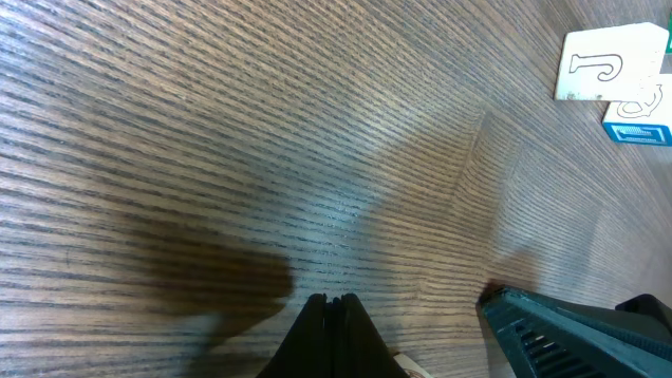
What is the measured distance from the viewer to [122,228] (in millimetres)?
73

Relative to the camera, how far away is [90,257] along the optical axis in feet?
0.234

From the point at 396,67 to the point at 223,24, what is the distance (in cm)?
5.3

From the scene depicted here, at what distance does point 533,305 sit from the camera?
153 millimetres

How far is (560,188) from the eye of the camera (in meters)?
0.192

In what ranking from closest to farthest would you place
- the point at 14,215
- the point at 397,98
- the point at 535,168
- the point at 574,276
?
1. the point at 14,215
2. the point at 397,98
3. the point at 535,168
4. the point at 574,276

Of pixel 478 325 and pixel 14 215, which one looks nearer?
pixel 14 215

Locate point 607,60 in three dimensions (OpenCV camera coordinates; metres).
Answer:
(0.115, -0.054, 0.143)

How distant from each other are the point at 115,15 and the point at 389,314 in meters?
0.121

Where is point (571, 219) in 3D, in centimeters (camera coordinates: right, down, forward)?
(14.6, 1.9, 21.1)

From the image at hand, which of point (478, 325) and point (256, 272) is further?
point (478, 325)

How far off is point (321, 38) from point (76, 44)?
0.053 metres

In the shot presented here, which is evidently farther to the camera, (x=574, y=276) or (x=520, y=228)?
(x=574, y=276)

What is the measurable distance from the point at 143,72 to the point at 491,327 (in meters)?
0.176

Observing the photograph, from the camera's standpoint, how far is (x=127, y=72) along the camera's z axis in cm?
6.8

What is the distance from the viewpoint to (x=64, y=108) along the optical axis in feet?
0.209

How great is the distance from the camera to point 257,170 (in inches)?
3.46

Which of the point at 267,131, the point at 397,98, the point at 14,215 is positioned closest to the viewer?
the point at 14,215

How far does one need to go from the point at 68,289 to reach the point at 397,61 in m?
0.102

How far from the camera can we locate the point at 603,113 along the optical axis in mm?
202

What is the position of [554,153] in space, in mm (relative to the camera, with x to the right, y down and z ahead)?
(115, -19, 178)

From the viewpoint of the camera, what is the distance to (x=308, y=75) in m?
0.090
